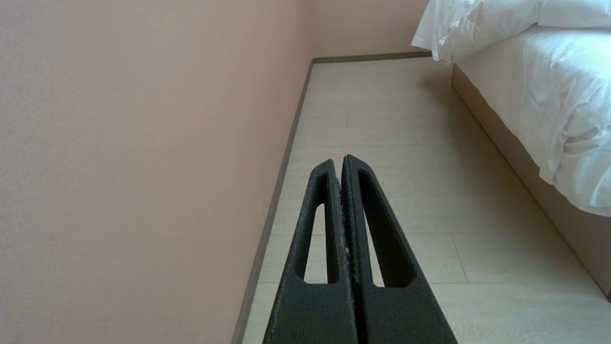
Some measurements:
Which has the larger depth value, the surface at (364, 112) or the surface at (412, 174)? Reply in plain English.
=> The surface at (364, 112) is further away.
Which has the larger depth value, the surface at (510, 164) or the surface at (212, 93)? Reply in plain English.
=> The surface at (510, 164) is further away.
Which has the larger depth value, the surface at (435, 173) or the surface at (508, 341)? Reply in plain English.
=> The surface at (435, 173) is further away.
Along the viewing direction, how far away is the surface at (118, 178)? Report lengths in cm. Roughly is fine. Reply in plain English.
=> The surface at (118, 178) sits about 46 cm away.
